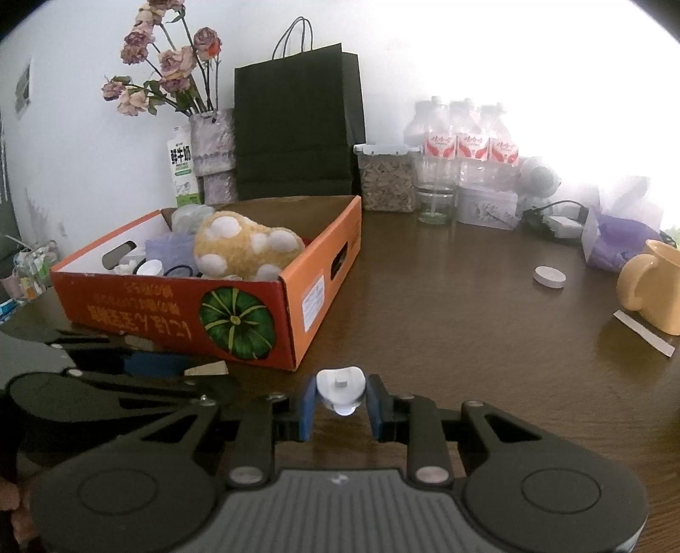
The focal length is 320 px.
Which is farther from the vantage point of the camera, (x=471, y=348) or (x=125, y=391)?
(x=471, y=348)

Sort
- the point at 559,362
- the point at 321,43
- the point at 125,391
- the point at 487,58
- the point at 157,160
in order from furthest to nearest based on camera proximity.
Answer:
the point at 157,160 → the point at 321,43 → the point at 487,58 → the point at 559,362 → the point at 125,391

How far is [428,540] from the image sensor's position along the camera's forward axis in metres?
0.04

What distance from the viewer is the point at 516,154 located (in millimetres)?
474

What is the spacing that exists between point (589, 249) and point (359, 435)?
1.363ft

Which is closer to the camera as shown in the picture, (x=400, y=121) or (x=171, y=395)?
(x=171, y=395)

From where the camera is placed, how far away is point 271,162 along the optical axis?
1.886 ft

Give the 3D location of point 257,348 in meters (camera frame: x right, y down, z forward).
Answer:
(-0.057, 0.028, 0.210)

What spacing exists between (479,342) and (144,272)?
0.32 m

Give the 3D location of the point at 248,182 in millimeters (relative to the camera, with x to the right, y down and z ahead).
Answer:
(-194, -262, 613)

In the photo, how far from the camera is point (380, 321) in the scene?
0.876 ft

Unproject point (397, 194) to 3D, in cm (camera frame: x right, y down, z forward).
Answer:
(10.2, -20.3, 54.0)

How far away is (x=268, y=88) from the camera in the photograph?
50.1 cm

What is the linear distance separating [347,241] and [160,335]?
0.658 ft

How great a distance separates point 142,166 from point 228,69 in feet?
1.50

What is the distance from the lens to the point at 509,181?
503 millimetres

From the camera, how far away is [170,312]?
215 mm

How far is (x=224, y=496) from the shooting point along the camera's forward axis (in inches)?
1.89

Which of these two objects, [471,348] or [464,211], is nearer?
[471,348]

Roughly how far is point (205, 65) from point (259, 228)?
0.51m

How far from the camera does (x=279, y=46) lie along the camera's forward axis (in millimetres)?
526

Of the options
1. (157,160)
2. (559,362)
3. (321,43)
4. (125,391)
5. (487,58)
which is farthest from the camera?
(157,160)

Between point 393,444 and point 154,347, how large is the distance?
0.21 m
